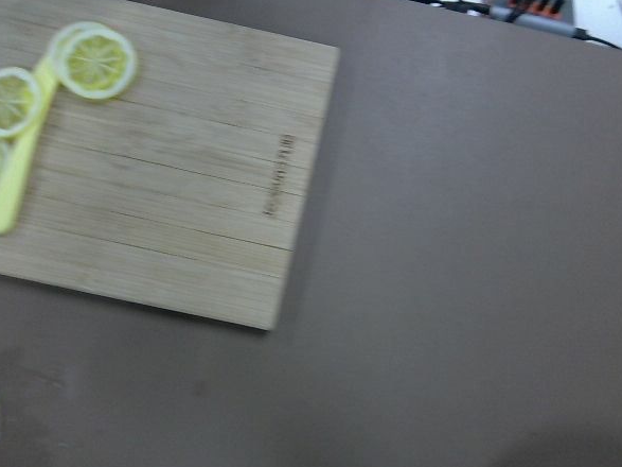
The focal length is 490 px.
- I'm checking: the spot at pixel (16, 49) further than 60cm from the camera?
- no
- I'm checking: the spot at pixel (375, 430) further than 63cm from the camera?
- no
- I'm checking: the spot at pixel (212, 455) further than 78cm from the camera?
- no
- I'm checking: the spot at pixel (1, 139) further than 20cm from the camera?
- yes
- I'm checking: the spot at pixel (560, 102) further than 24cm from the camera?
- yes
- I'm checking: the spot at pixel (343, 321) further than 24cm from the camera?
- yes
